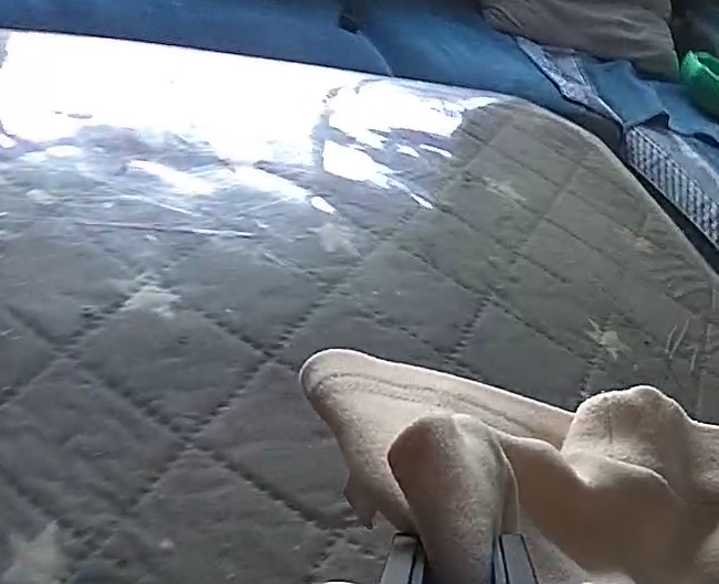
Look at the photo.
**Question:** What is the true 3D distance from the spot at (328,487) to the quilted grey table @ (67,286) (mm)?
**Answer:** 121 mm

